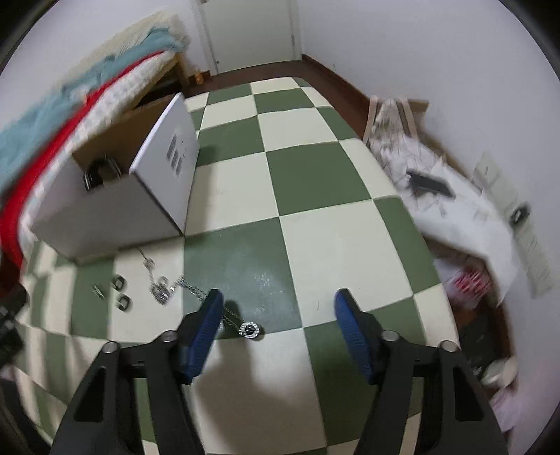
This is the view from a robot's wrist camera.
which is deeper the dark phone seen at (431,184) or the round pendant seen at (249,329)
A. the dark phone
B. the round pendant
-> A.
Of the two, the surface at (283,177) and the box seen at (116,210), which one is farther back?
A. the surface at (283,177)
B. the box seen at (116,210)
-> A.
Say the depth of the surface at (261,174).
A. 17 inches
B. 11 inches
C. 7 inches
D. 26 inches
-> C.
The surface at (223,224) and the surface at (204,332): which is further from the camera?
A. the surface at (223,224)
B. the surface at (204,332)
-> A.
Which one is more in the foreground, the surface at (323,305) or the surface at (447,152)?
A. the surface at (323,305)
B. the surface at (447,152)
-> A.
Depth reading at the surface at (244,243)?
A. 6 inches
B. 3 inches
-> A.
